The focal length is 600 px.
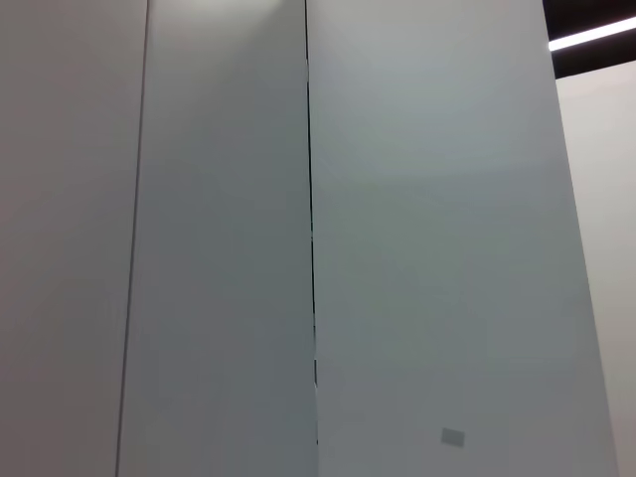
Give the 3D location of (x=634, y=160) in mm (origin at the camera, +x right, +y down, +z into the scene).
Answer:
(1299, -326, 2461)

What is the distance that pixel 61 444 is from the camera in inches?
20.22

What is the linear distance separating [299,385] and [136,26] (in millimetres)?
535

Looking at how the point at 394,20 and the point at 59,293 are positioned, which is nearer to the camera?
the point at 59,293

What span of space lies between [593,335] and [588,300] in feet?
0.152

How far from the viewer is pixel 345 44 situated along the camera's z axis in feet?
3.524

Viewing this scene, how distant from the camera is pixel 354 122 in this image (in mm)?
1027

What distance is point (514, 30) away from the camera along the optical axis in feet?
3.139

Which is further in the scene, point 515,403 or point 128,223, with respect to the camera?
point 515,403

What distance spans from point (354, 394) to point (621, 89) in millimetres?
2303

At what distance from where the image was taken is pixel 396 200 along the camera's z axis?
37.86 inches

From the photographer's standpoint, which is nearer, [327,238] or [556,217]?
[556,217]

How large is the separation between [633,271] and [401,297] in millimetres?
1775

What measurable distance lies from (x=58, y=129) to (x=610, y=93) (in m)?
2.643

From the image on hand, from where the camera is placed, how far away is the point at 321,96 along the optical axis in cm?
106.7

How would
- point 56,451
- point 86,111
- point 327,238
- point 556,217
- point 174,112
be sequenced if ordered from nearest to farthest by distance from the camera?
point 56,451
point 86,111
point 174,112
point 556,217
point 327,238

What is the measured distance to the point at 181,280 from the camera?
2.250 feet

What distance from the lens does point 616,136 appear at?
2.553m

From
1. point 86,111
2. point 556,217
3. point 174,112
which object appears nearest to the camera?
point 86,111

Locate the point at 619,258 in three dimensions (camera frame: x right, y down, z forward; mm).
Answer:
(1197, 68, 2377)

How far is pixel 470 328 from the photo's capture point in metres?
0.865

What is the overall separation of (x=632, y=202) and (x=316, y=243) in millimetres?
1897

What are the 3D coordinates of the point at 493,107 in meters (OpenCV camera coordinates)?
(0.279, -0.206, 0.937)
